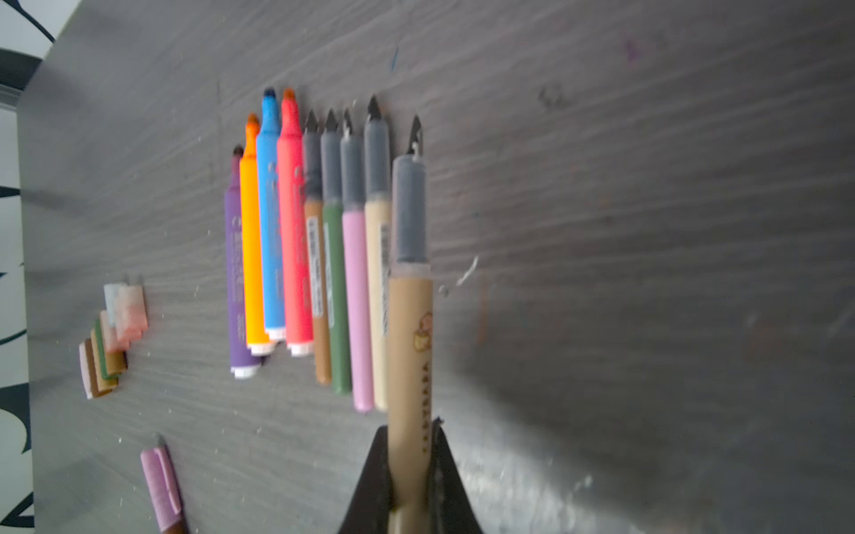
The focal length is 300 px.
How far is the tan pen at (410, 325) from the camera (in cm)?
9.1
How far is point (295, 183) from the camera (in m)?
0.143
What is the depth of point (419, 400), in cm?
8.5
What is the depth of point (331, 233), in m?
0.134
